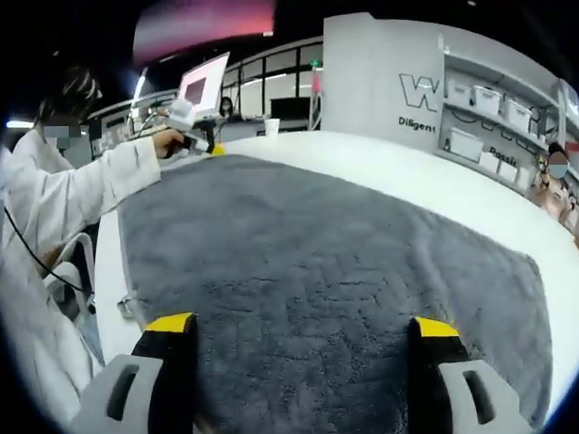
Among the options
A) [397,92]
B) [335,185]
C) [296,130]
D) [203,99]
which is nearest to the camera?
[335,185]

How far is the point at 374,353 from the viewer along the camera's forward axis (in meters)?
0.09

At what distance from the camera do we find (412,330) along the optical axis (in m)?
0.09

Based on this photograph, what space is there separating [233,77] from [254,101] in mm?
1284

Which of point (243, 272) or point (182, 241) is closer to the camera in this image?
point (243, 272)

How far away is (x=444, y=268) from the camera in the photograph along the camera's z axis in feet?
0.46

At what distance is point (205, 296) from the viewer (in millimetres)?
126

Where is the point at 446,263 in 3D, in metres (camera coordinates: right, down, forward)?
(0.151, 0.042, 0.145)

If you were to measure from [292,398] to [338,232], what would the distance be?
0.16 metres

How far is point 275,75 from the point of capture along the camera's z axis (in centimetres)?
370.8

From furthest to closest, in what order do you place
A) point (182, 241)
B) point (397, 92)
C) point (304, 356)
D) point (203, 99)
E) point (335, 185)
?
point (397, 92), point (203, 99), point (335, 185), point (182, 241), point (304, 356)

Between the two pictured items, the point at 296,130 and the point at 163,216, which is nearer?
the point at 163,216

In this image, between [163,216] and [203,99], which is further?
[203,99]

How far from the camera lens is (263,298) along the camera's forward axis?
127mm

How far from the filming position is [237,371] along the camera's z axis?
0.08 m

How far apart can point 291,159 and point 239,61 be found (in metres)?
5.72

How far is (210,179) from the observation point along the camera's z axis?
34.9 cm

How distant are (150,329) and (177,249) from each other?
10.6 centimetres

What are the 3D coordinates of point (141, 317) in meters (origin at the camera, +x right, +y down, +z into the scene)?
(-0.108, 0.070, 0.101)

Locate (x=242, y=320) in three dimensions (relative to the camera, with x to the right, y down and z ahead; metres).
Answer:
(-0.030, 0.065, 0.111)

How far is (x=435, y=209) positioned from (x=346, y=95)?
2.87 meters

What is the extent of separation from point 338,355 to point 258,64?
544.8 cm

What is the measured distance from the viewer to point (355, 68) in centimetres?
214.9
